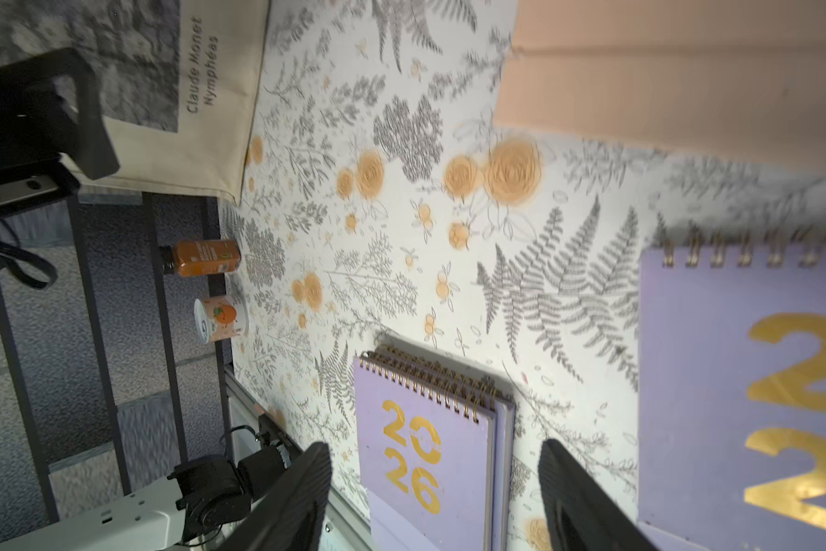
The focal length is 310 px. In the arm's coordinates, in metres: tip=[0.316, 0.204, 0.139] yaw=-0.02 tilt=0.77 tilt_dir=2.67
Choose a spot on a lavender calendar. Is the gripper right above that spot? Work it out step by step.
Lavender calendar: at (755, 333)
Where the gripper would land: (572, 345)
Gap right in the image ≈ 0.075 m
Gap up in the image ≈ 0.027 m
Image right, in the arm's axes = (cos(yaw), sin(yaw)) = (cos(-0.02), sin(-0.02)) = (1.000, -0.020)
Image up, in the arm's axes = (-sin(yaw), cos(yaw)) = (0.020, 1.000)
Move = gap right · image right + gap up · image up = 0.075 · (1.000, -0.020) + 0.027 · (0.020, 1.000) = (0.076, 0.025) m
Goal = tip + move = (0.316, 0.204) + (0.076, 0.025) = (0.392, 0.229) m
Distance to move = √(0.076² + 0.025²) = 0.080 m
Lined up (within 0.02 m)? 0.080 ≥ 0.02, so no
